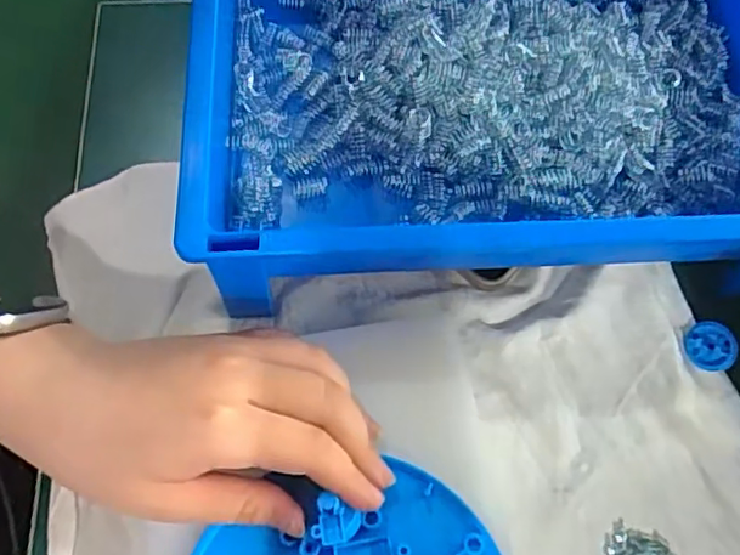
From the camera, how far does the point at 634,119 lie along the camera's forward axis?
35.1 cm

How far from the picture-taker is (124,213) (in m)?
0.377

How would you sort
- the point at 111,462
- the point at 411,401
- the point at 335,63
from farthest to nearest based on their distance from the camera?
the point at 335,63
the point at 411,401
the point at 111,462

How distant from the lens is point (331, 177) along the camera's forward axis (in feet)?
1.146

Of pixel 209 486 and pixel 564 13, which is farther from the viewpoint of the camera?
pixel 564 13

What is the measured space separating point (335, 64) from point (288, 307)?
13.3 centimetres

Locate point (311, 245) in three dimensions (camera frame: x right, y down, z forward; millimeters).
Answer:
(-24, -15, 283)

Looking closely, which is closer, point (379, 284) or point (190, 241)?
point (190, 241)

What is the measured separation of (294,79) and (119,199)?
11.9 cm

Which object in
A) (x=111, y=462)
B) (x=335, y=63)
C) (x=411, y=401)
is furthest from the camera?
(x=335, y=63)

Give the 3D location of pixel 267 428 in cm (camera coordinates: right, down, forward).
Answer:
(-3.9, 5.5, 27.1)

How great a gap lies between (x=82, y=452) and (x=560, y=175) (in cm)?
24.9

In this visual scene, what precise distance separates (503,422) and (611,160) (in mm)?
143

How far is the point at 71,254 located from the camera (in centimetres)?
37.3

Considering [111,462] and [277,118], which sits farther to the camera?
[277,118]

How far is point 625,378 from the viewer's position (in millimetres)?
367

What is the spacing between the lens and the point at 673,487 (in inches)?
13.78

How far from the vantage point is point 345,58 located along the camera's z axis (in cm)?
36.2

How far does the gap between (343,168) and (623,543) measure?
0.718 feet

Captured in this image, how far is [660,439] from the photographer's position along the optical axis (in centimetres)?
35.6

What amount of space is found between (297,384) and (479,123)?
15.9 cm

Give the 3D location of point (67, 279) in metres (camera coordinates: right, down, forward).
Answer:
(-0.163, -0.001, 0.371)

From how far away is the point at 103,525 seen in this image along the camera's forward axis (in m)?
0.322
